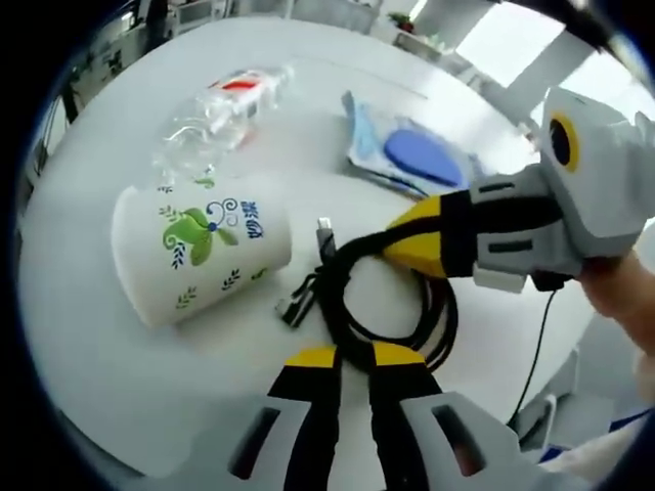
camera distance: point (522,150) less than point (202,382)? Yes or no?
no
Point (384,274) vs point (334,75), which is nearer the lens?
point (384,274)
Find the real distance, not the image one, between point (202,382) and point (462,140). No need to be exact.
around 469 mm
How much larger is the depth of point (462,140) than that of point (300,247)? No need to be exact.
around 176 mm
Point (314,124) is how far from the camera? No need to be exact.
around 197 mm
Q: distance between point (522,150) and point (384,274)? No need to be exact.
around 938 mm
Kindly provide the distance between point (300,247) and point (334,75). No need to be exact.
around 307 mm
